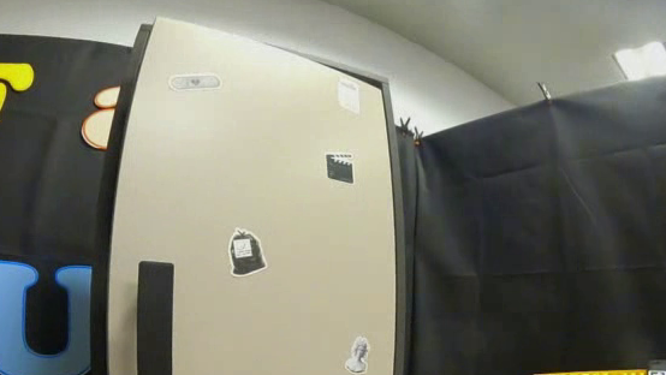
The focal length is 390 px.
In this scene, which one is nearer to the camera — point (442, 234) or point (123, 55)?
point (123, 55)

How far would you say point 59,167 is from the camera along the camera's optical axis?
73.2 cm

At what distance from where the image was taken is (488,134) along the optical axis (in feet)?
4.694

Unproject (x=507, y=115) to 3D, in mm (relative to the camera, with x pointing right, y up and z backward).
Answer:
(681, 344, -1380)

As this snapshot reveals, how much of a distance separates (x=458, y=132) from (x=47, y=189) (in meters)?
1.464

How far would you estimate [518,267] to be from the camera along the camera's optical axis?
3.824 ft

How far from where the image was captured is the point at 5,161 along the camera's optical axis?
2.135 ft

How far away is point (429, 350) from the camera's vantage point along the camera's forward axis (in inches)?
50.85

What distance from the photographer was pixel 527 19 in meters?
1.940

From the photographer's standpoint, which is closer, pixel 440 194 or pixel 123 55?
pixel 123 55

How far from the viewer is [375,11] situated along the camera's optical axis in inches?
82.49

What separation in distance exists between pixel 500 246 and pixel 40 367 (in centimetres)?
140.6

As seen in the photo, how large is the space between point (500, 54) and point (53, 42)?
2452 mm

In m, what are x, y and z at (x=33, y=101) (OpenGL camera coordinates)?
(-0.718, 0.298, -0.734)

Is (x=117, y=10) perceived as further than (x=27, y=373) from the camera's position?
Yes

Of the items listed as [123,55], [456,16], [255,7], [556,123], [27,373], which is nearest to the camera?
[27,373]

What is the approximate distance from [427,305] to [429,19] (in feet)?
6.080

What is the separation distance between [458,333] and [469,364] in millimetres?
136

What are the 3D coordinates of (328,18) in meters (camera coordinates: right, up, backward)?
(0.016, 0.969, -1.768)

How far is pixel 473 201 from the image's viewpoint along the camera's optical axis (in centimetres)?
140.3

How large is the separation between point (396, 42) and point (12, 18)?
1.837 meters

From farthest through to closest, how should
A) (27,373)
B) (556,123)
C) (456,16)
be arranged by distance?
1. (456,16)
2. (556,123)
3. (27,373)

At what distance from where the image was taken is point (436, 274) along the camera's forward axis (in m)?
1.409
